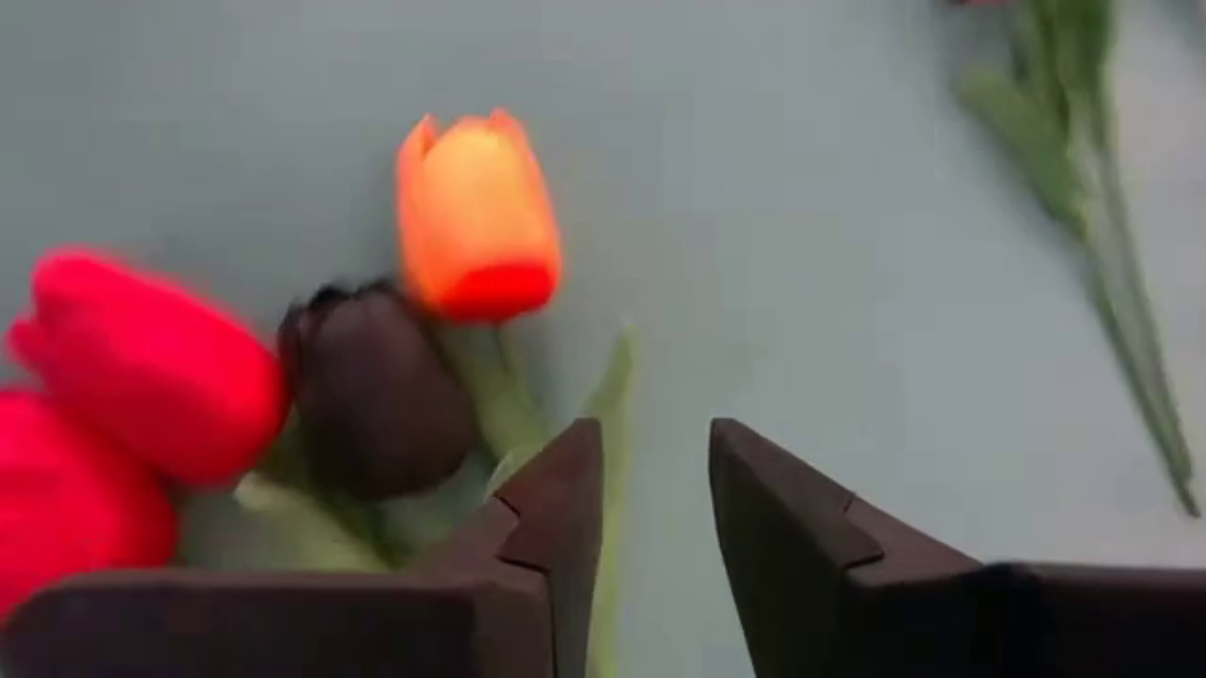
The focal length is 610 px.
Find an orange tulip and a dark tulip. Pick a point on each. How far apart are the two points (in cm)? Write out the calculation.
Orange tulip: at (479, 242), depth ≈ 12.4 cm
Dark tulip: at (383, 403), depth ≈ 11.4 cm
Offset in the image plane ≈ 3.6 cm
Depth offset = 12.4 - 11.4 = 1.0 cm
Straight-line distance = √(offset in the image plane² + depth offset²) = √(3.6² + 1.0²) = 3.7 cm
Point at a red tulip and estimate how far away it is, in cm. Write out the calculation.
Pixel: (144, 358)
Opposite edges: (106, 436), (189, 295)
Apparent size = √((189 - 106)² + (436 - 295)²) = 164 px
Physical size ≈ 2.7 cm
Distance = focal length × physical size / apparent size = 610 × 2.7 / 164 = 10.0 cm
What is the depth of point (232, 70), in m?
0.128
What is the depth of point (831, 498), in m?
0.074
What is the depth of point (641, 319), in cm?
17.4
